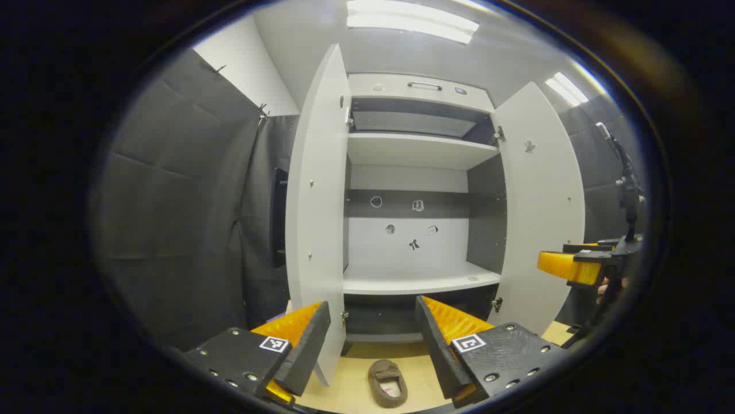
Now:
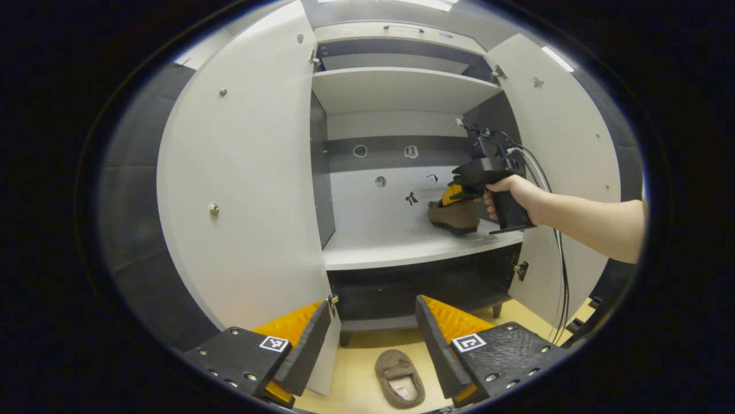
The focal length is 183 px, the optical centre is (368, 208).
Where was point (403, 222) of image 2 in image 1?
[405, 263]
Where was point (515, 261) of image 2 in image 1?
[493, 297]
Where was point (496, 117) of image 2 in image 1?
[492, 176]
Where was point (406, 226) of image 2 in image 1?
[407, 266]
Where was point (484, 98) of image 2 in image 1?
[484, 158]
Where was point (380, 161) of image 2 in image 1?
[392, 212]
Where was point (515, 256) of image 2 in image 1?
[494, 293]
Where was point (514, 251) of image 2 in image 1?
[493, 289]
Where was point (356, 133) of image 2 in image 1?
[375, 185]
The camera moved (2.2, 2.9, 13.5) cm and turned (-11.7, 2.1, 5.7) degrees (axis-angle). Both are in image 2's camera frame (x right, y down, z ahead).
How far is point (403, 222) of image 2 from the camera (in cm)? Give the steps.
Same point in image 1: (405, 263)
Lens distortion: too large to triangulate
Depth by eye ~ 58.0 cm
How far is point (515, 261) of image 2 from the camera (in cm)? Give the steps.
Same point in image 1: (493, 297)
Lens distortion: too large to triangulate
Depth by eye ~ 35.9 cm
